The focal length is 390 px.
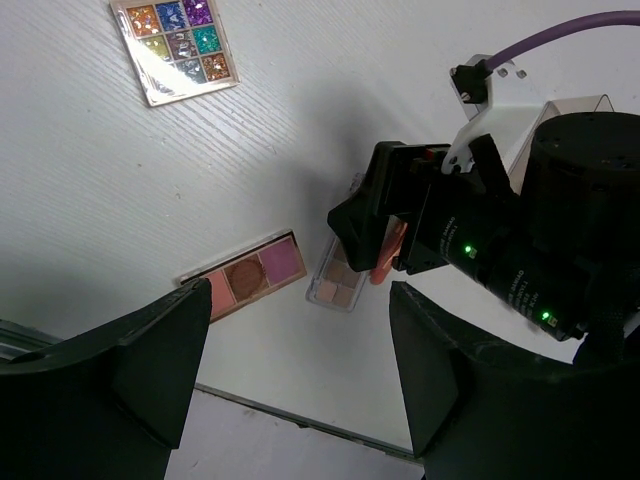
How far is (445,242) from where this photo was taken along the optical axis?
262 mm

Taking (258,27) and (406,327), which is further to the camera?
(258,27)

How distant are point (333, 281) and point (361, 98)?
6.82 inches

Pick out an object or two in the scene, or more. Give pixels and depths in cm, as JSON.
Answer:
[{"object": "brown palette", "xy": [340, 280], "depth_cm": 38.4}, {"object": "pink-and-brown palette", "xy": [243, 283], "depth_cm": 33.4}, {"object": "glitter palette", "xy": [175, 45], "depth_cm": 28.0}]

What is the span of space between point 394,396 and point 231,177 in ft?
1.028

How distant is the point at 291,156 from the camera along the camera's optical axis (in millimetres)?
340

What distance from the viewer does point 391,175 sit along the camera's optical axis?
0.258 m

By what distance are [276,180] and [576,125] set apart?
21.9cm

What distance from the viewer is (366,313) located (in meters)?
0.412

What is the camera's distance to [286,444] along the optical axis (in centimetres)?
38.8

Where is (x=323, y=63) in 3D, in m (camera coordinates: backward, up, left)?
(-0.337, 0.156, -0.010)

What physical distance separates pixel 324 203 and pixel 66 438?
311 mm

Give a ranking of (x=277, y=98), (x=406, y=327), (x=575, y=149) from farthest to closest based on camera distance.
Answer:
(x=277, y=98) > (x=575, y=149) > (x=406, y=327)

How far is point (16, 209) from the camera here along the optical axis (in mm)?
256

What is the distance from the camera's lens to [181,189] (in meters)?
0.302

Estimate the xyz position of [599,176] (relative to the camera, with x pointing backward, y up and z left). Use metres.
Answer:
(-0.163, 0.028, -0.120)

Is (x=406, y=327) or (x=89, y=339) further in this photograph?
(x=406, y=327)

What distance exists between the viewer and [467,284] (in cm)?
47.9
